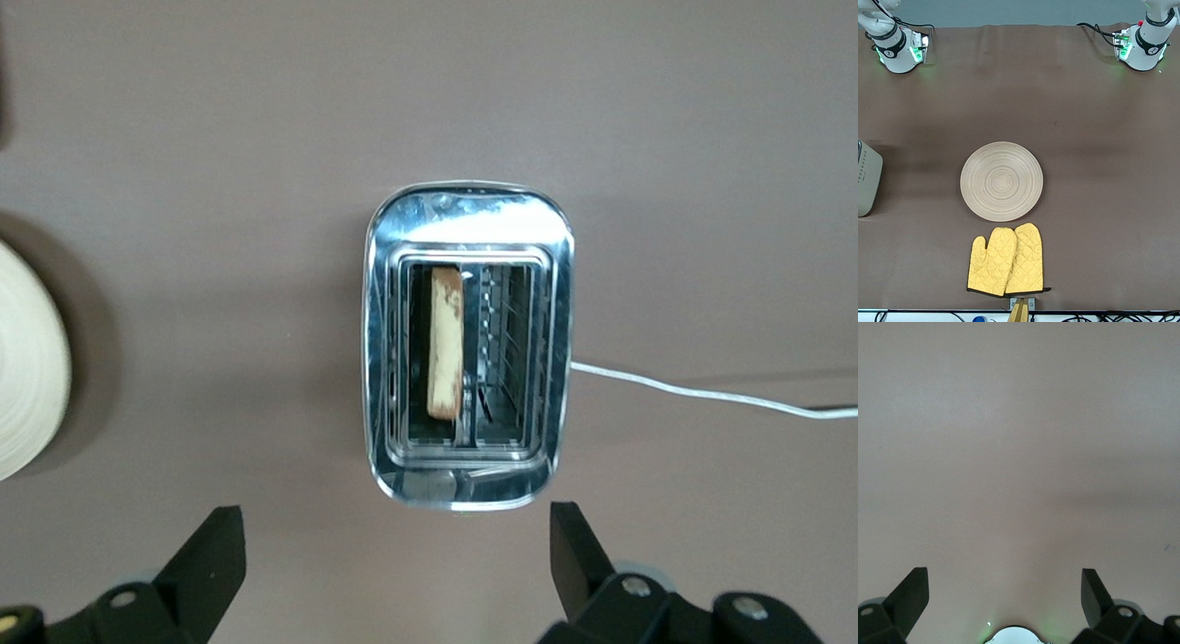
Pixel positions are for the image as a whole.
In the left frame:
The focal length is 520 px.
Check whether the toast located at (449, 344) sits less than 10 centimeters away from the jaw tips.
no
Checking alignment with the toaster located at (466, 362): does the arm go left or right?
right
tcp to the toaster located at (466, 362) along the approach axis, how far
9 inches
